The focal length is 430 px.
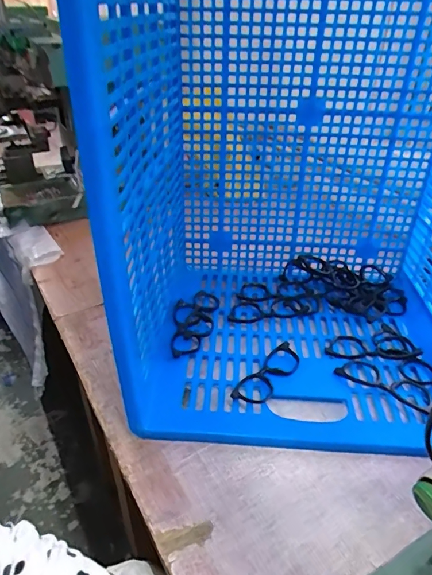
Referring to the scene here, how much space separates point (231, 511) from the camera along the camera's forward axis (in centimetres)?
48.6

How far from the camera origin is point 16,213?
982 mm

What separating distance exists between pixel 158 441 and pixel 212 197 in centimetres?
43.0

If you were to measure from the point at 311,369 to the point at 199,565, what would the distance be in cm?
30.8

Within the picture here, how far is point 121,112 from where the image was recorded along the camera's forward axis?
41.2 centimetres

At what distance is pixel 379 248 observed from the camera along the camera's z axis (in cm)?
81.2

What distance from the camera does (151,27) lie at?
51.0cm

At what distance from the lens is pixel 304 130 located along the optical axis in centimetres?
70.9

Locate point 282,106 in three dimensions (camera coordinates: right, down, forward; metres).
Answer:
(0.107, -0.290, 0.690)

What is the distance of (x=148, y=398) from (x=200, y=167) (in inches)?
15.70

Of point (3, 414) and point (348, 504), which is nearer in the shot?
point (348, 504)

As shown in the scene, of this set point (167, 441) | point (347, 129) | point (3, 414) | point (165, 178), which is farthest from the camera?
point (3, 414)

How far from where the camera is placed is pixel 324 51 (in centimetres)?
64.6

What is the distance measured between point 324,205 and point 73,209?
0.599 metres

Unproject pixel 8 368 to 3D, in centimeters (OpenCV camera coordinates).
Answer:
(-81.9, 31.9, 170.5)

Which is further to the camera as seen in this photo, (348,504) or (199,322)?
(199,322)

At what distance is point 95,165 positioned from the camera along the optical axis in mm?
335

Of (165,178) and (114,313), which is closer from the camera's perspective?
(114,313)

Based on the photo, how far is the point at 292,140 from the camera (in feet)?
2.364

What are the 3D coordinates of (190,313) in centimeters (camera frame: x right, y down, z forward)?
(-4.3, 4.4, 72.8)

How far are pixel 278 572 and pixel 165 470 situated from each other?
0.544ft

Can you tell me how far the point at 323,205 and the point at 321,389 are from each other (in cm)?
33.9

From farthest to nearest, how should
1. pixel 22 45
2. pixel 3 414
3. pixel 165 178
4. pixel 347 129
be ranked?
pixel 3 414
pixel 22 45
pixel 347 129
pixel 165 178
